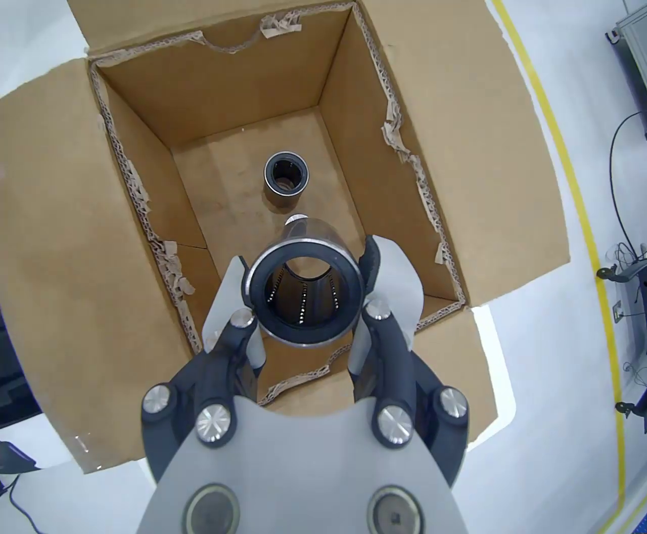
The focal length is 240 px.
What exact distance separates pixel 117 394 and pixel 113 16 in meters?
0.275

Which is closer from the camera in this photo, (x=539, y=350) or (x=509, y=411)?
(x=509, y=411)

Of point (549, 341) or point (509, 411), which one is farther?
point (549, 341)

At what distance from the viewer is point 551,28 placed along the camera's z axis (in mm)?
1265

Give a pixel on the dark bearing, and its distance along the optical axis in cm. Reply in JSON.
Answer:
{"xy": [286, 174], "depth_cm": 30.1}

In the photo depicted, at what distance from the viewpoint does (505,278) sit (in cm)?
21.7

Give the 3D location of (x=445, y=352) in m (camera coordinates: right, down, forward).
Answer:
(0.117, 0.086, 0.210)

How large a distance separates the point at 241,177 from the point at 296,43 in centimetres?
16.8

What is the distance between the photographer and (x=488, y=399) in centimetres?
21.4

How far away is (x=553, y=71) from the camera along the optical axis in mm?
1240

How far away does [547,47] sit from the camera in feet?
4.074

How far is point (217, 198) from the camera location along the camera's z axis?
12.71 inches

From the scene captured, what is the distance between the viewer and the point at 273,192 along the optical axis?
0.889ft

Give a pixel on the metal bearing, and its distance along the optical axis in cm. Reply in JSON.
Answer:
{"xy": [303, 323], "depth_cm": 10.4}

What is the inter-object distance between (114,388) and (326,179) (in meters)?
0.323

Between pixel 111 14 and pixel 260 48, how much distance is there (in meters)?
0.114

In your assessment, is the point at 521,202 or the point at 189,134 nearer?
the point at 521,202

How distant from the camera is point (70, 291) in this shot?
0.162 metres

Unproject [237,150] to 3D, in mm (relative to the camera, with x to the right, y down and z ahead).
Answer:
(-106, -146, 327)
